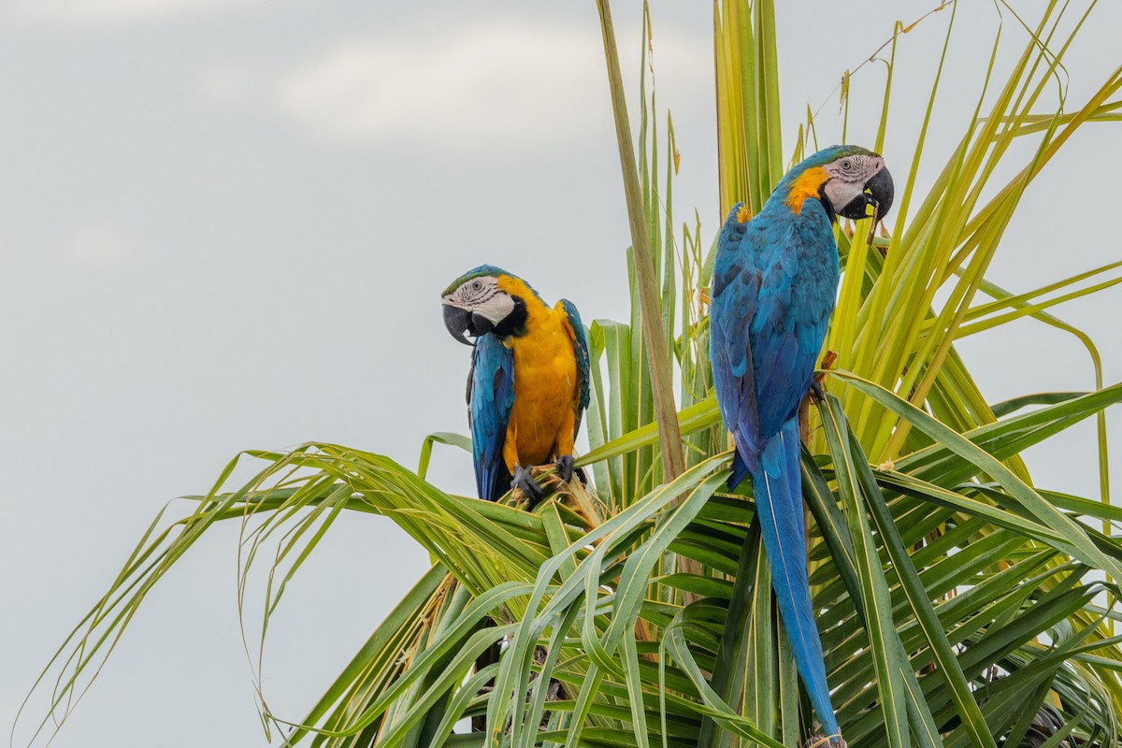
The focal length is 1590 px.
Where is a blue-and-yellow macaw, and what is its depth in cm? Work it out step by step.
Pixel: (785, 357)
Opposite edges: (798, 164), (826, 729)
Size in pixels = sqrt((826 - 798)^2 + (729 - 164)^2) = 566 px
Actual size ≈ 78.0 cm
Depth = focal length * actual size / size in pixels = 1590 * 78.0 / 566 = 219.1 cm
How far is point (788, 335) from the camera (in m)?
2.170
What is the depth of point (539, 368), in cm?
311.1
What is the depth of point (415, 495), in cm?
196.4
